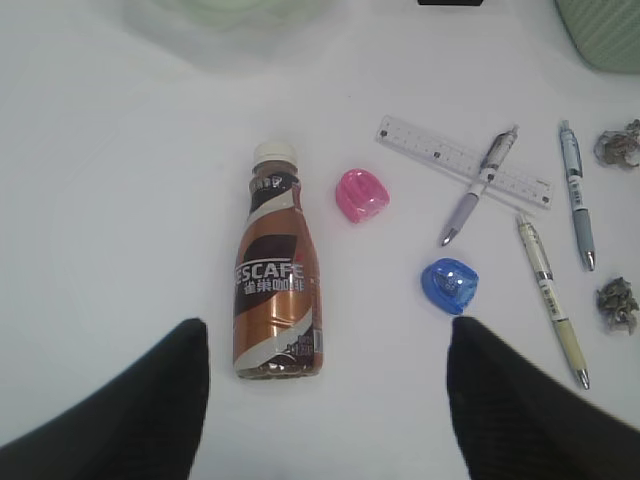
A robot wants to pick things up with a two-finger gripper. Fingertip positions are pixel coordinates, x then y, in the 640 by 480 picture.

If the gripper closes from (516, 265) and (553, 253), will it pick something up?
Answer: Yes

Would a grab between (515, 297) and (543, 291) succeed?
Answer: No

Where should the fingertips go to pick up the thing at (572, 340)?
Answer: [[532, 303], [564, 297]]

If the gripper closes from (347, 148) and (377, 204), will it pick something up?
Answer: No

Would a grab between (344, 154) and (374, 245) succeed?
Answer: Yes

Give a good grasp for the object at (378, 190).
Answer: [[327, 174], [390, 222]]

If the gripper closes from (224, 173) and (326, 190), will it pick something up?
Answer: No

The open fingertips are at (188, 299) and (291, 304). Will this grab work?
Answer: No

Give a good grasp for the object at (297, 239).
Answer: [[218, 253], [327, 254]]

